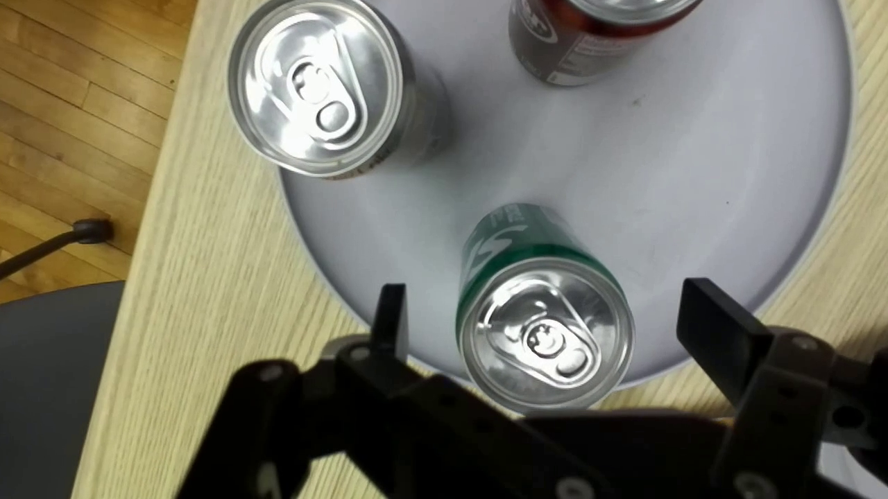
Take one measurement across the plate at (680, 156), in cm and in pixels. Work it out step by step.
Real size ≈ 26.1 cm
Edge pixels: (284, 193), (833, 193)
Apparent size = 833 − 284 = 549 px
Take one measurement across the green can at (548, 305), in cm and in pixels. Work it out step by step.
Real size ≈ 5.2 cm
Edge pixels: (457, 313), (626, 299)
Apparent size = √((626 − 457)² + (313 − 299)²) = 170 px
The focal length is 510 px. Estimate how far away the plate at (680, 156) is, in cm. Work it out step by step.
Distance = focal length × real size / apparent size = 510 × 26.1 / 549 = 24.2 cm
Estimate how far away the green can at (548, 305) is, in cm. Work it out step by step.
Distance = focal length × real size / apparent size = 510 × 5.2 / 170 = 15.6 cm
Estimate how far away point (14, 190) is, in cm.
101.5
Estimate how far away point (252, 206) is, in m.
0.266
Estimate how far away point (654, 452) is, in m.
0.088
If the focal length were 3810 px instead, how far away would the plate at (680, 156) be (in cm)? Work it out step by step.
Distance = focal length × real size / apparent size = 3810 × 26.1 / 549 = 181.1 cm
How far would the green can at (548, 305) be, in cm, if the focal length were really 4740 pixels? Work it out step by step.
Distance = focal length × real size / apparent size = 4740 × 5.2 / 170 = 145.0 cm
